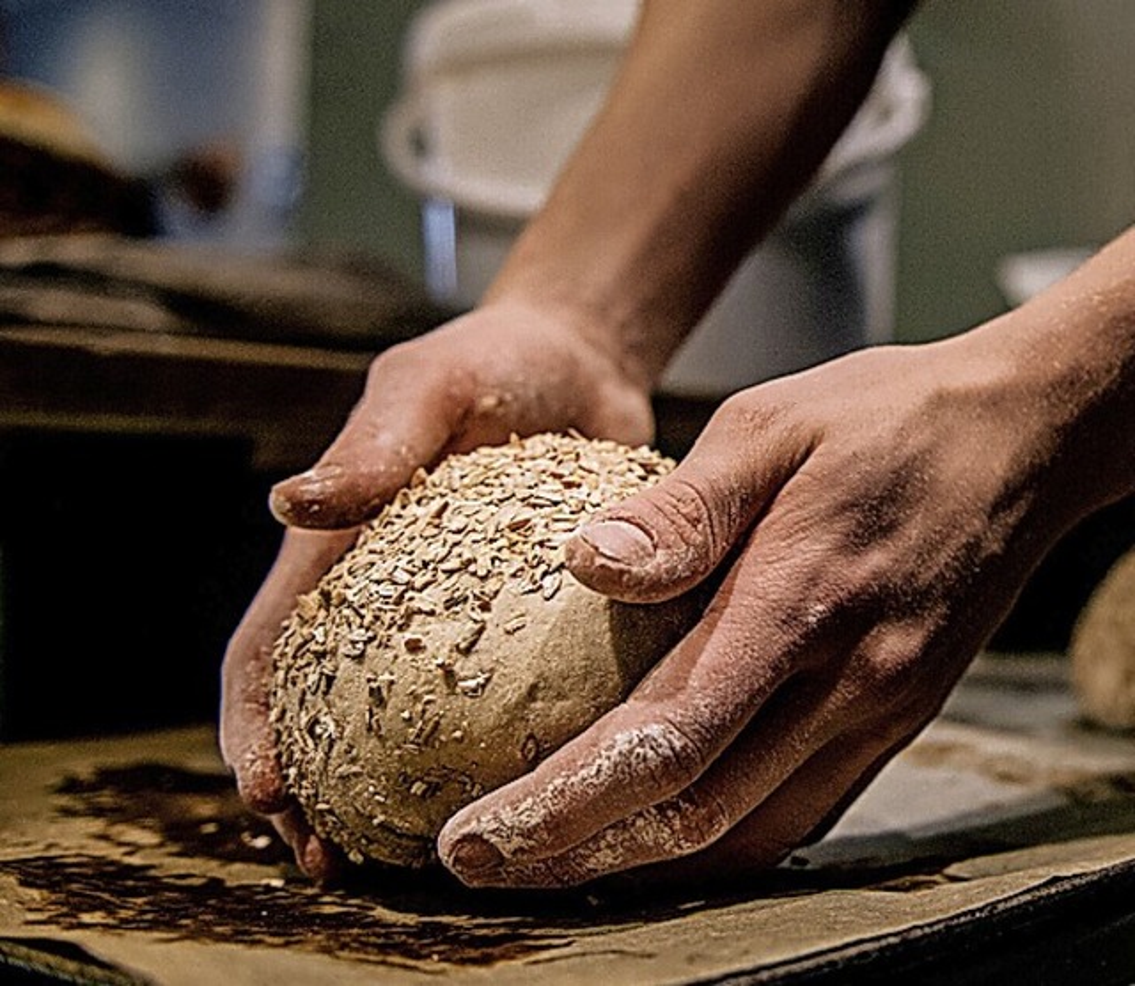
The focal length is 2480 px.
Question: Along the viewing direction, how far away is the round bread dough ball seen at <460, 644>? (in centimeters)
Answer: 65.2

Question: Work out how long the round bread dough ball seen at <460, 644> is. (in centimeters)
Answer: 13.0

